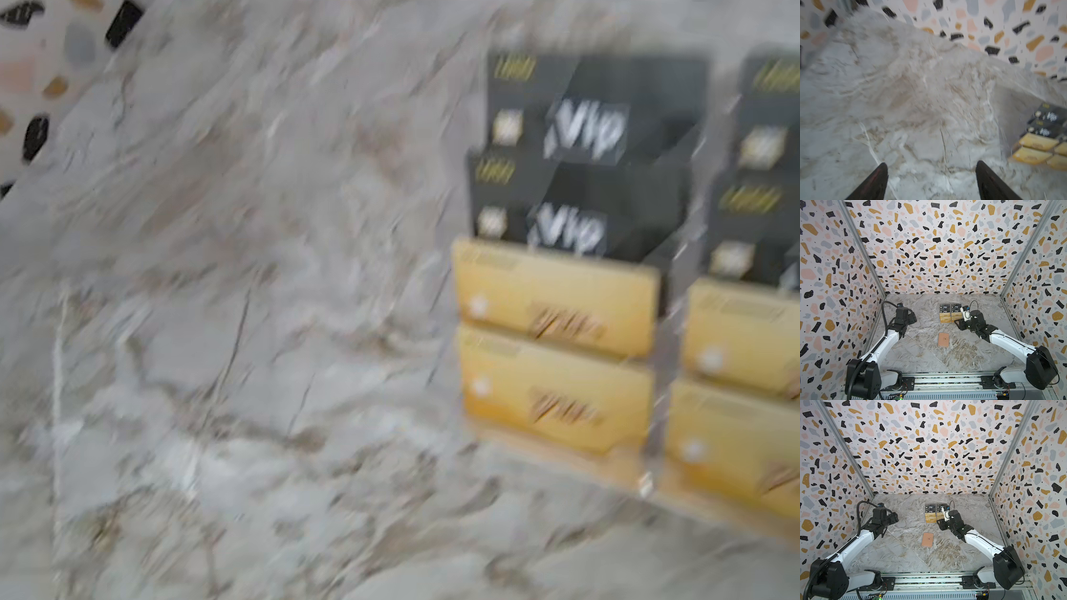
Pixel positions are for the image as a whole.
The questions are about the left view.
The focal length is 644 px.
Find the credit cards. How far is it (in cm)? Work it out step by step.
Pixel: (554, 304)
Edges: (455, 284), (655, 316)
Span in the image = √((655 - 455)² + (316 - 284)²) = 203 px
Actual span ≈ 8.4 cm
Distance from the camera = focal length · actual span / span in the image = 644 · 8.4 / 203 = 26.6 cm
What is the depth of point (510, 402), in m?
0.278
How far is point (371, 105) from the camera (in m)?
0.436
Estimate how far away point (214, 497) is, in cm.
33.8
